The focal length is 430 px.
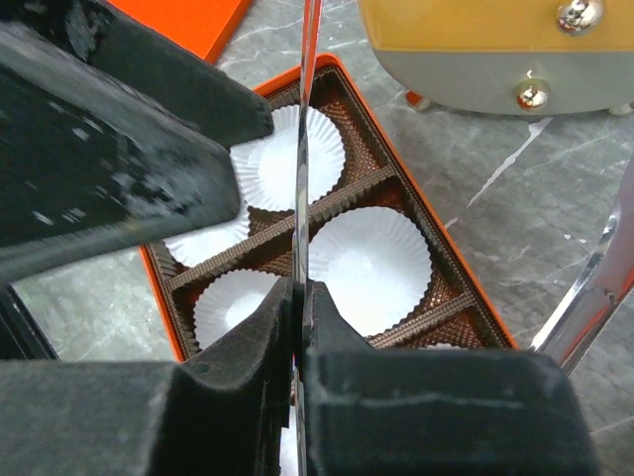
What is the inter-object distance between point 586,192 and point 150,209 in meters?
0.345

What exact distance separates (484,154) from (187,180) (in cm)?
32.4

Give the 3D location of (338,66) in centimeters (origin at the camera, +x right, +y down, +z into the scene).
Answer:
(1.6, -13.2, 33.0)

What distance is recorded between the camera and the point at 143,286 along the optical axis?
0.373 meters

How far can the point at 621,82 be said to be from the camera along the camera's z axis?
10.75 inches

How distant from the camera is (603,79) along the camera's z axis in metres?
0.272

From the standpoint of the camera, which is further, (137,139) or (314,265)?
(314,265)

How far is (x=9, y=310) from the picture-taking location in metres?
0.390

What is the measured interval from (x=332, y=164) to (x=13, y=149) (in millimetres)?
295

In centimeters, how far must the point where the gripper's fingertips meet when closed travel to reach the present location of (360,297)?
17.9

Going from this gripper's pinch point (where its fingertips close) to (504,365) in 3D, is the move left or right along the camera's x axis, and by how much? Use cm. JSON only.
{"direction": "right", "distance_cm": 1.9}

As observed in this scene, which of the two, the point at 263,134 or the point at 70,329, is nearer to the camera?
the point at 263,134

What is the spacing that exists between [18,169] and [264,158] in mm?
309

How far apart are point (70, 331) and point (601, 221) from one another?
44.2 cm

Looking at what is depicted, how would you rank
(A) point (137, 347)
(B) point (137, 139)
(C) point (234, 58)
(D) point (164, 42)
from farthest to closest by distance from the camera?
(C) point (234, 58) > (A) point (137, 347) > (D) point (164, 42) > (B) point (137, 139)

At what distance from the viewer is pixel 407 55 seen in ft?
0.909

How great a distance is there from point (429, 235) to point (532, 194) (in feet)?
0.321

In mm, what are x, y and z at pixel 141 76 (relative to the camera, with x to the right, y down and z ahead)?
(-57, -52, 139)

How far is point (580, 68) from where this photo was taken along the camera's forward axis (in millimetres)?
265

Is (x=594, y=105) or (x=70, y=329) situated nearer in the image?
(x=594, y=105)

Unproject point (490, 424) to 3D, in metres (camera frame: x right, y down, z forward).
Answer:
(0.012, 0.013, 0.030)

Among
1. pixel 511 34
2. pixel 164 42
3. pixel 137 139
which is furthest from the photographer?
pixel 511 34

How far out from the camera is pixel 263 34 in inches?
16.48

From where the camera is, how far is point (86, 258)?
0.239 feet

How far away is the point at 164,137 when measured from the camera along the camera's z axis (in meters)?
0.066

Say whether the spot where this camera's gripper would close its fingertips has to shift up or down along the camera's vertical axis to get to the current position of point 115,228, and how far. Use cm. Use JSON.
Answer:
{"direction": "up", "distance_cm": 2.0}

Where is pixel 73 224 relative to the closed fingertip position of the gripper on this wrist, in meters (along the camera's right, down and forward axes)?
(-0.035, -0.020, -0.080)
